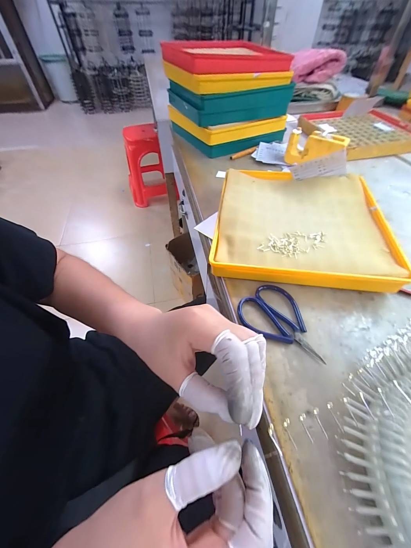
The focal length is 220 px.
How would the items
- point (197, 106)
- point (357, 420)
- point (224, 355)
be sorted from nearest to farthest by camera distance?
point (224, 355) < point (357, 420) < point (197, 106)

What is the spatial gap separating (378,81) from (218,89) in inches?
32.25

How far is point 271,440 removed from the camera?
0.218 metres

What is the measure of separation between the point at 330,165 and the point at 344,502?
0.490 m

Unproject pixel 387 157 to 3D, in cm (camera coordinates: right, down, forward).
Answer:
(50.7, -32.5, 61.9)

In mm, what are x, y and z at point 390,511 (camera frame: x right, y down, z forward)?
(145, 186, 174)

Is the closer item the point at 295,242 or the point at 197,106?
the point at 295,242

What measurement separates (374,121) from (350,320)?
0.812 metres

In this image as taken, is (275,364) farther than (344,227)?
No

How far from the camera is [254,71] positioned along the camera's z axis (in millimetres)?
535

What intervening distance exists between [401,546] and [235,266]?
0.280 m

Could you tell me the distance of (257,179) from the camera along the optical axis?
0.471 m

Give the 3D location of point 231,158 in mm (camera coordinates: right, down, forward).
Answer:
(71, -313, 601)

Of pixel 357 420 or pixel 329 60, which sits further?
pixel 329 60

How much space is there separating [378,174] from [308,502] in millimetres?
687

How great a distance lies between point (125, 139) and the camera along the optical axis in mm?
1571

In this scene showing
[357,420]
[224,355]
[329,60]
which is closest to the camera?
[224,355]

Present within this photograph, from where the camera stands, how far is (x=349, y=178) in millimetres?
449

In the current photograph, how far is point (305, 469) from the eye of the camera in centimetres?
20.3

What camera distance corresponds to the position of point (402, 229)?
0.426 meters

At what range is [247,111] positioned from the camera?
57.1 centimetres

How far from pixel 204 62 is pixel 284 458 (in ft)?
2.427

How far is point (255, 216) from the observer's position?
14.93 inches
